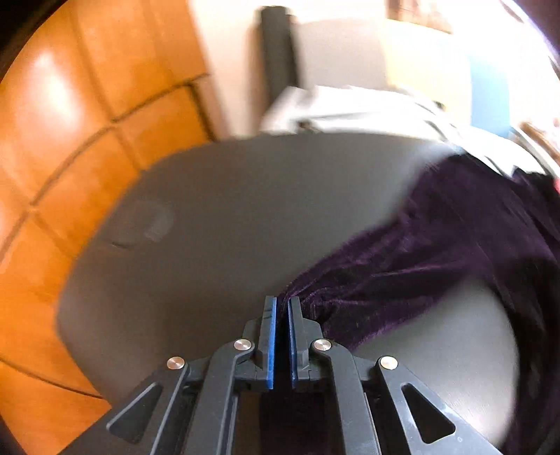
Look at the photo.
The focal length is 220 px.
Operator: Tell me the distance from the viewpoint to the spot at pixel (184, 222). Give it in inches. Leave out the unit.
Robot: 11.5
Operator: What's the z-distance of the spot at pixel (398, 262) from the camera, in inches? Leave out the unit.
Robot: 6.9
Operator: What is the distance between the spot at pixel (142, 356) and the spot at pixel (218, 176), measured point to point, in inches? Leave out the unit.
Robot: 11.9
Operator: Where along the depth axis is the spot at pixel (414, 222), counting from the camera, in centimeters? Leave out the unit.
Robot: 20.2
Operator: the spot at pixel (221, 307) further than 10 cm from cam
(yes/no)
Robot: yes
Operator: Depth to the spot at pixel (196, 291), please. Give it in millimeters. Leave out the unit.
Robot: 213
